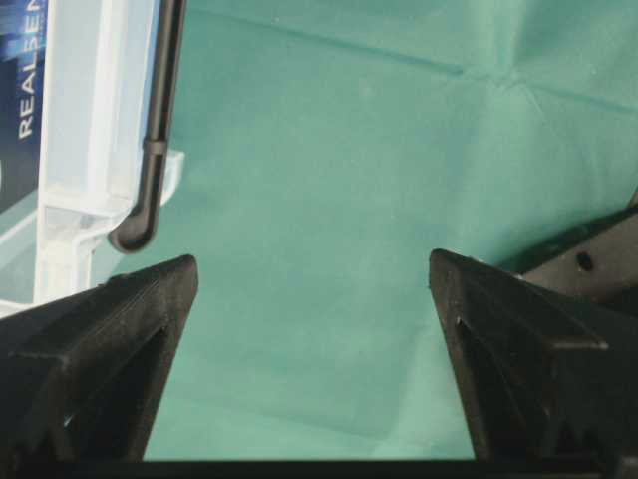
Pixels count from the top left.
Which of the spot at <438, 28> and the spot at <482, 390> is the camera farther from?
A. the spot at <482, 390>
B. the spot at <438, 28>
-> B
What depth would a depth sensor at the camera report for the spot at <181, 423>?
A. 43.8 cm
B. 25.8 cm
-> A
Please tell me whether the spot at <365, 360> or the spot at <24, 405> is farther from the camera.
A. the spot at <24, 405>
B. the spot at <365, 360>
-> B
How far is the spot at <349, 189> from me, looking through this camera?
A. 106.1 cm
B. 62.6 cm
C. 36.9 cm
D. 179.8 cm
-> C
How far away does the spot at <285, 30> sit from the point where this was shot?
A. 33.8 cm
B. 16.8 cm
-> A
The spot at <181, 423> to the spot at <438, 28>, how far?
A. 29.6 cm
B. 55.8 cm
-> A
